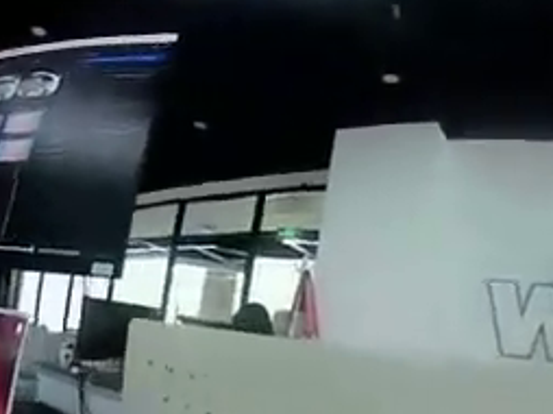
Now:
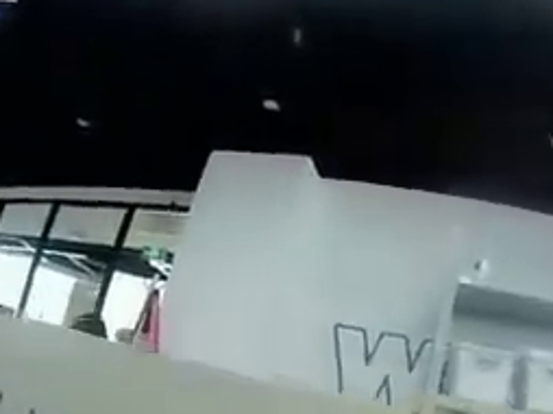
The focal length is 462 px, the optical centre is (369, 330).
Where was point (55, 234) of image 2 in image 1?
[187, 230]
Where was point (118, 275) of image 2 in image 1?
[262, 261]
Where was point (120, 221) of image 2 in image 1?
[253, 208]
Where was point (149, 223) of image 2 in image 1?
[283, 206]
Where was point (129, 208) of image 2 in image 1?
[260, 194]
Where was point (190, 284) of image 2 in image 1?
[340, 263]
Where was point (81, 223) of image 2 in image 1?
[212, 216]
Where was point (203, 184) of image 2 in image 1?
[334, 162]
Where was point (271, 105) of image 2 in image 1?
[390, 79]
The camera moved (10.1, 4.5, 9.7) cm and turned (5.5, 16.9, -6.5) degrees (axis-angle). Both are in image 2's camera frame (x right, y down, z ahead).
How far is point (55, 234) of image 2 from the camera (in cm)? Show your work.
Match in image 1: (187, 230)
Lens distortion: too large to triangulate
Depth ≈ 375.2 cm
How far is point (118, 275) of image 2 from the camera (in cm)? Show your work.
Match in image 1: (262, 261)
Lens distortion: too large to triangulate
Depth ≈ 358.0 cm
